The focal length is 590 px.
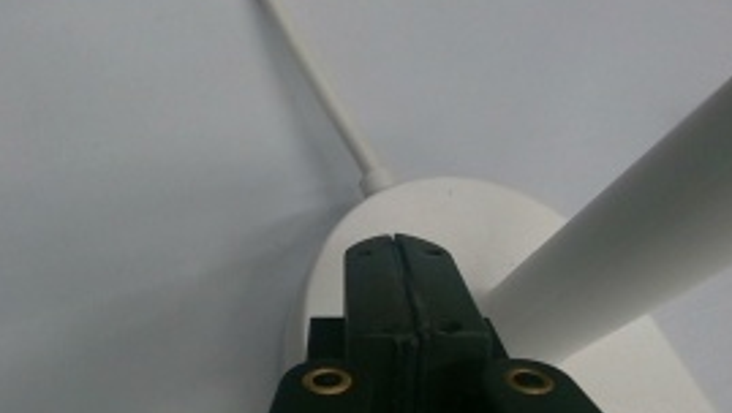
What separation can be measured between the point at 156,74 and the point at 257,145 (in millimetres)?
42

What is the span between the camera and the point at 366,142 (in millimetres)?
191

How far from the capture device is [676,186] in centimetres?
8.7

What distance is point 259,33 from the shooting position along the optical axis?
0.730ft

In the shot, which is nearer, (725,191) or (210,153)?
(725,191)

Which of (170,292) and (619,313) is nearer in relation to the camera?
(619,313)

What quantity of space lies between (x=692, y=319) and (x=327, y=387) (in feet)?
0.62

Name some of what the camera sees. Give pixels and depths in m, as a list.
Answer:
- white stem (714,194): 0.083 m

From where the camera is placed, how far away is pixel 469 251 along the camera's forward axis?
0.16m

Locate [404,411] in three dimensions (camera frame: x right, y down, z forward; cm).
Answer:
(0.5, 2.7, 7.7)

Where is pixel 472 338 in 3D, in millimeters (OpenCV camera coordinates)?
(14, 17, 77)

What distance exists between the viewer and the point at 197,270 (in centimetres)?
16.6

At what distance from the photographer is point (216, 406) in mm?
148

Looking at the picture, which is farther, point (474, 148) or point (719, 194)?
point (474, 148)

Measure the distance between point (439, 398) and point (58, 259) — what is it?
4.85 inches

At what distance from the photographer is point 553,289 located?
0.372 ft

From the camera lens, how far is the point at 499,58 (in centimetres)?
25.7

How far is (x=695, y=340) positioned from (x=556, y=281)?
128mm
